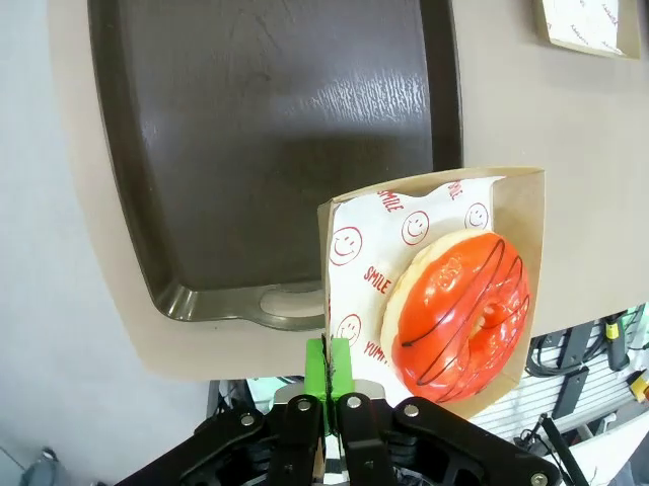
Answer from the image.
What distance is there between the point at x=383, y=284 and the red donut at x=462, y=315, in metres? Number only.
0.041

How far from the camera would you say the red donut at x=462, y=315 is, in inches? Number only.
6.3

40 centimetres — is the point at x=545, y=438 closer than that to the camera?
No.

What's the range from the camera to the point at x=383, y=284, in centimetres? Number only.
15.9

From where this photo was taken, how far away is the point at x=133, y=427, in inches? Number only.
66.1

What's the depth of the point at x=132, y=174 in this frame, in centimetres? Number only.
28.8

